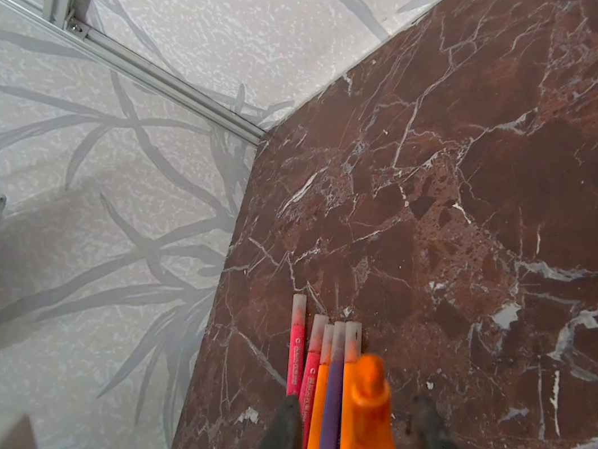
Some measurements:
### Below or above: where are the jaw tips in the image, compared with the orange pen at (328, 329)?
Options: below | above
below

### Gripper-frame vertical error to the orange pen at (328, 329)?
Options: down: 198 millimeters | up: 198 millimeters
down: 198 millimeters

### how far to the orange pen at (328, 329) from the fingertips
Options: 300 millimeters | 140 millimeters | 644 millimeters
300 millimeters

